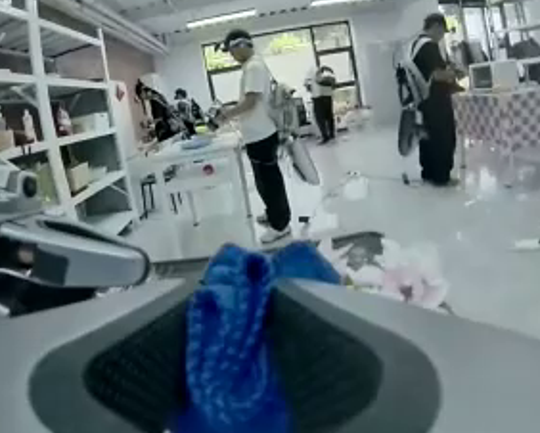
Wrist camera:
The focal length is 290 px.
Operator: Depth reading at the spot at pixel <31, 39> (cm)? Roughly is fine.
Robot: 119
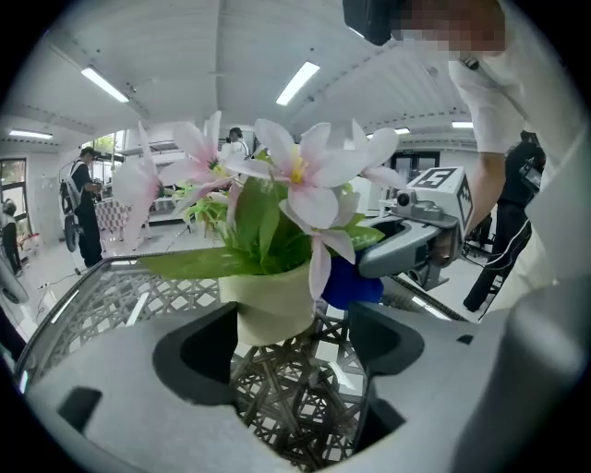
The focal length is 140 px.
Operator: Depth reading at the spot at pixel <354, 270> (cm)? Roughly is fine.
Robot: 13
